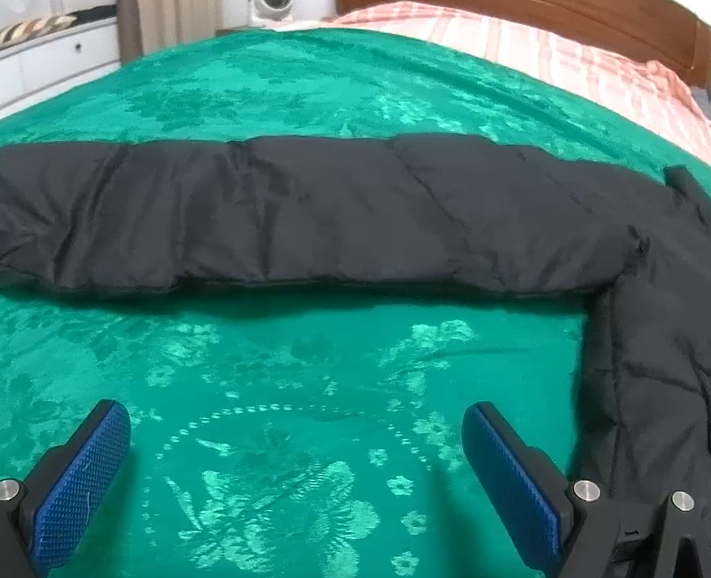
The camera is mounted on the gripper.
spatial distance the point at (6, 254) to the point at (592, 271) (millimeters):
309
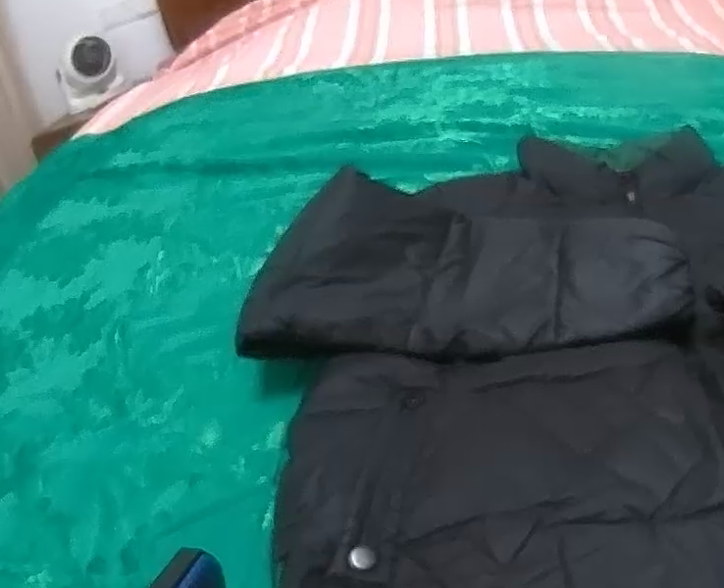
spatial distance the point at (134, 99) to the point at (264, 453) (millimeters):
1410
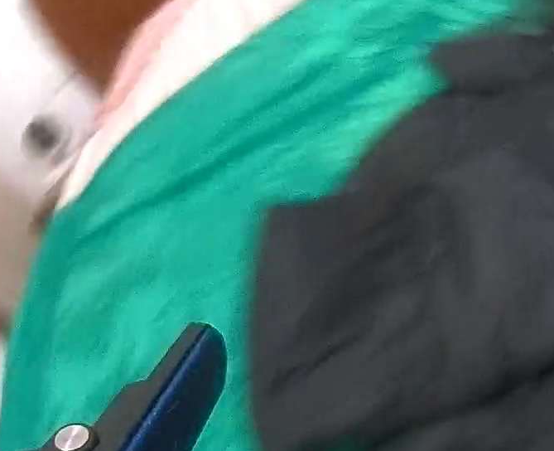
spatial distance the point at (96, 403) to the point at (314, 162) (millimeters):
356
